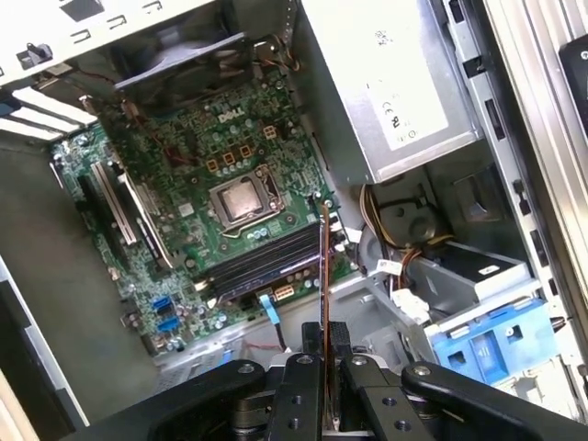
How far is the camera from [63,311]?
0.955 ft

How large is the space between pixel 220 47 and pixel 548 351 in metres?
0.300

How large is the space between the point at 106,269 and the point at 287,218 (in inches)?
7.70

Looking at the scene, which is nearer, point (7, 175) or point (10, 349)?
point (10, 349)

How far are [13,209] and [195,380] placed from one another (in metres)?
0.272

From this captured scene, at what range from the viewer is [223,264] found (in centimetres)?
37.7

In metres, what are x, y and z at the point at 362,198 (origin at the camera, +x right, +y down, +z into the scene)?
(0.070, -0.026, 0.376)

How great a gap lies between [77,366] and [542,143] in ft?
1.204

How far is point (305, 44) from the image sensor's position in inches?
10.21

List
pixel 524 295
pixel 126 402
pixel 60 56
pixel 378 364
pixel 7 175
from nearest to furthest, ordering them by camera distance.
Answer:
pixel 378 364
pixel 60 56
pixel 524 295
pixel 7 175
pixel 126 402

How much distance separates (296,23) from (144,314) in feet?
1.026

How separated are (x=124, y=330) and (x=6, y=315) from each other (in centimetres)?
14.9

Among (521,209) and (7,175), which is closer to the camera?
(521,209)

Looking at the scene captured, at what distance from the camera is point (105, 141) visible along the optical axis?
363mm

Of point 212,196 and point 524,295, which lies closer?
point 524,295

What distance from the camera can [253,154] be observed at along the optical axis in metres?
0.375

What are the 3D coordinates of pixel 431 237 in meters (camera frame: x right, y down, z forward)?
(0.153, 0.015, 0.405)

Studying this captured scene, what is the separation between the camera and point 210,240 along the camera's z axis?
0.380 meters

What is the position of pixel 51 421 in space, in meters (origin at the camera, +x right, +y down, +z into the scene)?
(-0.153, 0.124, 0.227)

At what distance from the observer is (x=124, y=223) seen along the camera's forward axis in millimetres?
360

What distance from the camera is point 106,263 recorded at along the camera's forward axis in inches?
14.72

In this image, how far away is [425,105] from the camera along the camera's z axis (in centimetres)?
23.9

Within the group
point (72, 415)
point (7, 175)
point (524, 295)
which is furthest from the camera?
point (7, 175)
